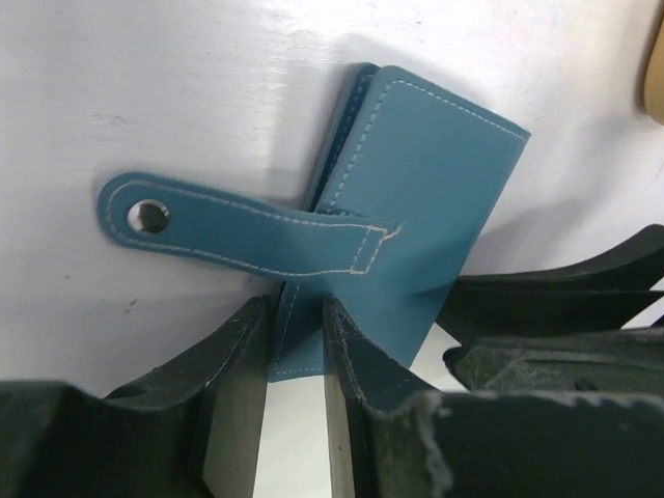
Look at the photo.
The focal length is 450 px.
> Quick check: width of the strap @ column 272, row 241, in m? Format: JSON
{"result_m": 0.019}
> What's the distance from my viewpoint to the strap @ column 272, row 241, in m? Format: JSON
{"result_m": 0.123}
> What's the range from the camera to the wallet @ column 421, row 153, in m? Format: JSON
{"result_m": 0.131}
